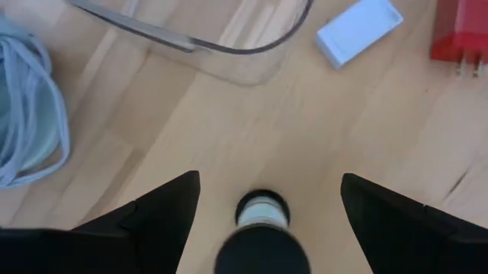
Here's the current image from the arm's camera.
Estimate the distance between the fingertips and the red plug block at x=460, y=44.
I'd put it at 191 millimetres.
